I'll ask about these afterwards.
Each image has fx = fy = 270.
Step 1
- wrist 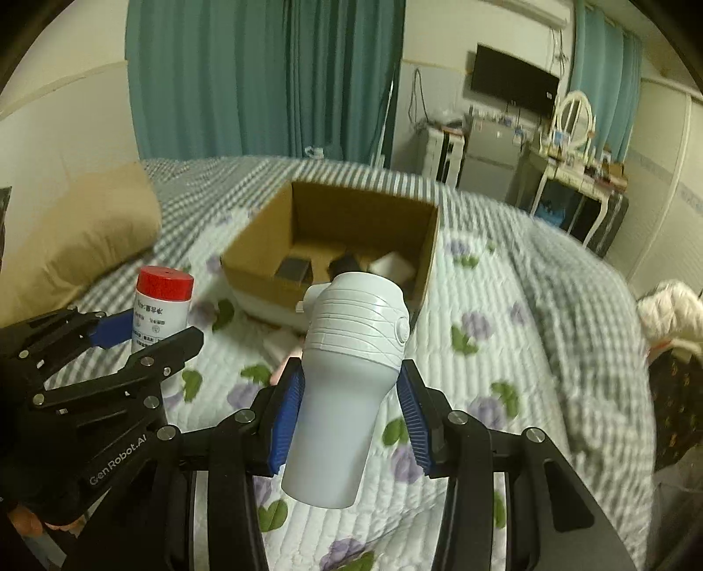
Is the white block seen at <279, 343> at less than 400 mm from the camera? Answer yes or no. Yes
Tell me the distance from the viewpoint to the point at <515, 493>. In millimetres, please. 48
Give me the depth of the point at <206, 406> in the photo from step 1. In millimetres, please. 250
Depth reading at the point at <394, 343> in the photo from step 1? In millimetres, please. 103
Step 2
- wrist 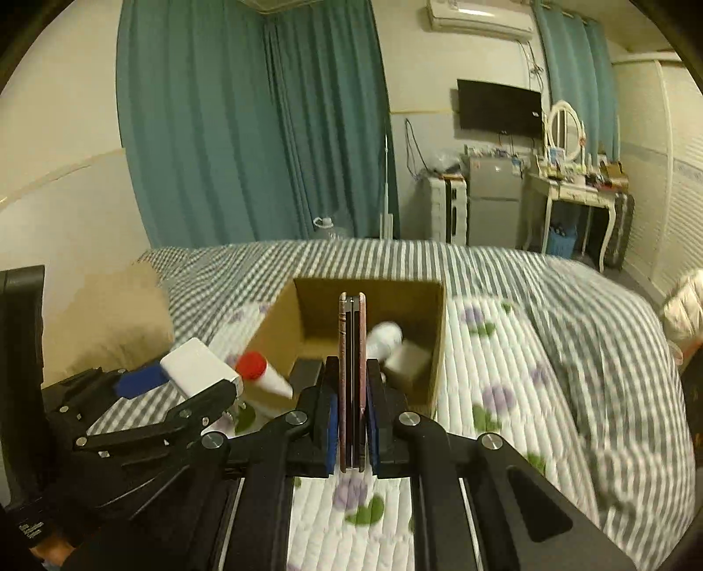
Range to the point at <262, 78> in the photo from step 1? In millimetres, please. 1375
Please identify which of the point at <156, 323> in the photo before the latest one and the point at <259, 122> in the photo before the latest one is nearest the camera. point at <156, 323> in the photo before the latest one
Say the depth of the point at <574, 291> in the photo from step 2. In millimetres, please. 368
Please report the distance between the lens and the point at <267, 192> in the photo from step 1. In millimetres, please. 535
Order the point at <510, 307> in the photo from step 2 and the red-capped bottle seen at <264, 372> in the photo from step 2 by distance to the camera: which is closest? red-capped bottle seen at <264, 372> in the photo from step 2
